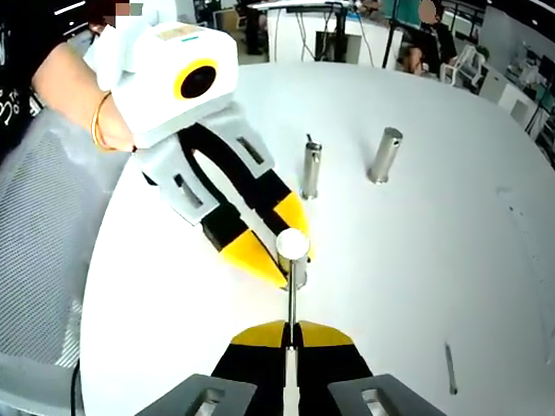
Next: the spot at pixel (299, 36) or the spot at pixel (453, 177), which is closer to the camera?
the spot at pixel (453, 177)
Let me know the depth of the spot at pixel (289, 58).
1680 mm
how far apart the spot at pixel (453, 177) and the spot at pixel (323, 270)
235 mm
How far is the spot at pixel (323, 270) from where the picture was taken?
179 mm
